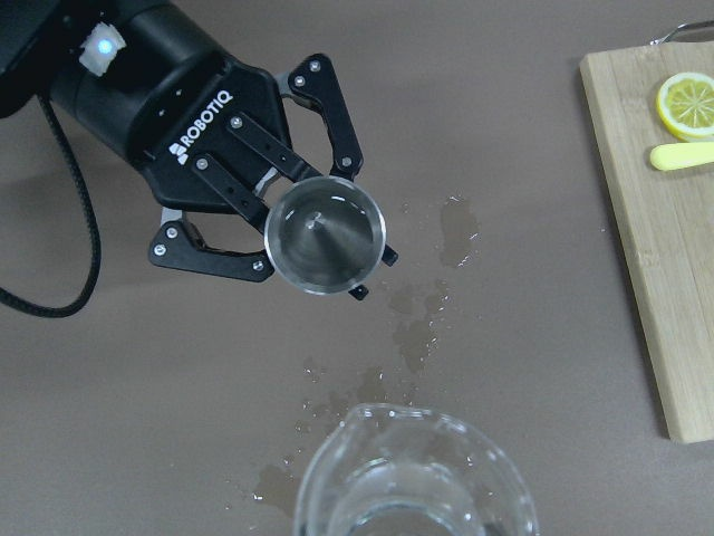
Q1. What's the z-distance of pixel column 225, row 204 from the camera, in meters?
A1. around 0.258 meters

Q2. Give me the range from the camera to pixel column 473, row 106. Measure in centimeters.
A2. around 46.3 centimeters

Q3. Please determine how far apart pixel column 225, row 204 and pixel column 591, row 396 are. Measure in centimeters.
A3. around 32.9 centimeters

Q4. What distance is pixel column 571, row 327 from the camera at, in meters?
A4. around 0.426 meters

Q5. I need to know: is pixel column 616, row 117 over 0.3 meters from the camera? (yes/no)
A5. yes

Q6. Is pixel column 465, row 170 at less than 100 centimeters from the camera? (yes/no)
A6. yes

